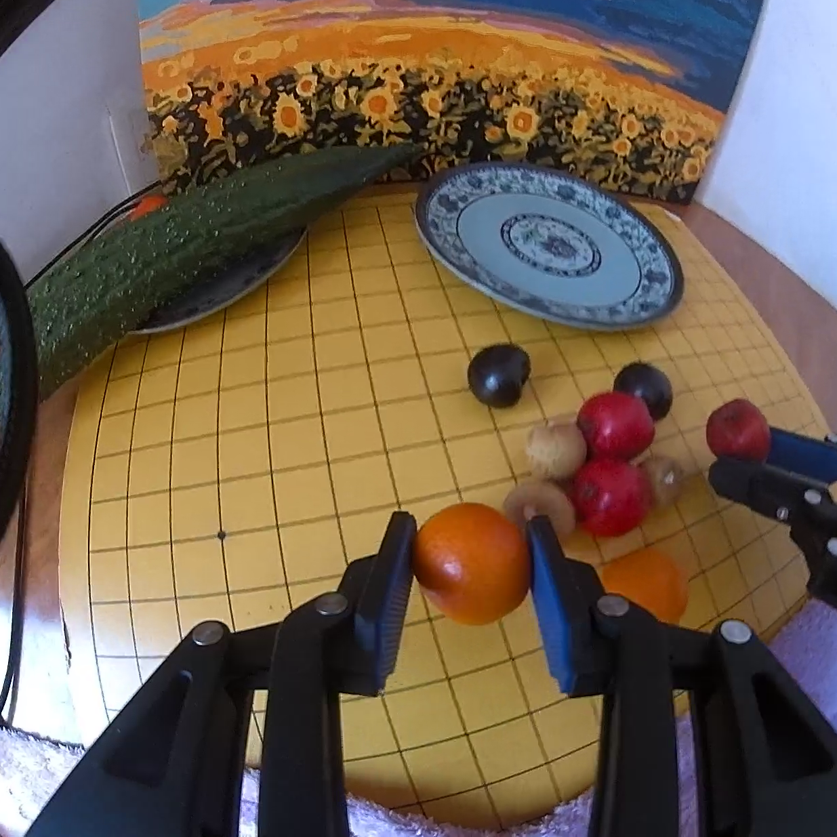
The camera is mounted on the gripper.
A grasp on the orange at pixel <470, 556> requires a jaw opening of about 30 mm.
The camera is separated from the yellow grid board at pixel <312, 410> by 167 mm.
